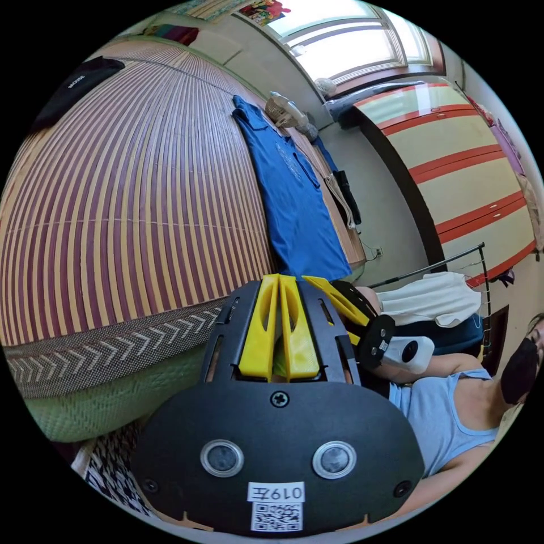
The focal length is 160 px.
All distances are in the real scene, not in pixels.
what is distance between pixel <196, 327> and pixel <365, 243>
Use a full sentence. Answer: The real-world distance between pixel <196, 327> and pixel <365, 243> is approximately 279.2 cm.
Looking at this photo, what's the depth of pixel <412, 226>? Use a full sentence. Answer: In camera coordinates, pixel <412, 226> has a depth of 188.4 cm.
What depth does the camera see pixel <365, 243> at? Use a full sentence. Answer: The z-distance from the camera to pixel <365, 243> is 237.4 cm.
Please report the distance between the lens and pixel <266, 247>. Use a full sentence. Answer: From the viewpoint of this photo, pixel <266, 247> is 36.4 cm away.
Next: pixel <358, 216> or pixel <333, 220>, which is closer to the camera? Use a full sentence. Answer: Depth-wise, of pixel <358, 216> and pixel <333, 220>, the nearer is pixel <333, 220>.
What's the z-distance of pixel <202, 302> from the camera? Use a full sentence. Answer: Looking through the camera, pixel <202, 302> is about 21.0 cm away.
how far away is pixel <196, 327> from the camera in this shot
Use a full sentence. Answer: In camera coordinates, pixel <196, 327> has a depth of 19.2 cm.
